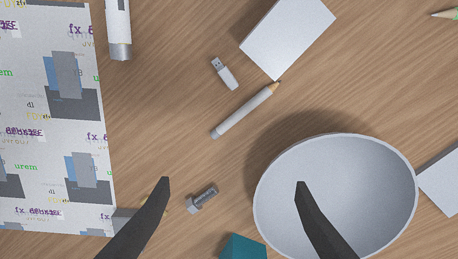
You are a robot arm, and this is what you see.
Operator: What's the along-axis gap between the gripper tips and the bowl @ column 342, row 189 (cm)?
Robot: Roughly 11.6 centimetres ahead of the tips.
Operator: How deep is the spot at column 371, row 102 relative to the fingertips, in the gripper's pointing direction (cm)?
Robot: The spot at column 371, row 102: 12.3 centimetres.
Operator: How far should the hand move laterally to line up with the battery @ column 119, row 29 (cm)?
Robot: Probably 10.8 centimetres to the left.
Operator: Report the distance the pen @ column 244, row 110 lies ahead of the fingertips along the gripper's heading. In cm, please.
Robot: Estimated 11.4 centimetres.
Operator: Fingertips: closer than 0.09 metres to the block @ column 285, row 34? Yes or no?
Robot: no
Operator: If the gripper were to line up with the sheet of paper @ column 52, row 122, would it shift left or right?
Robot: I'm going with left.
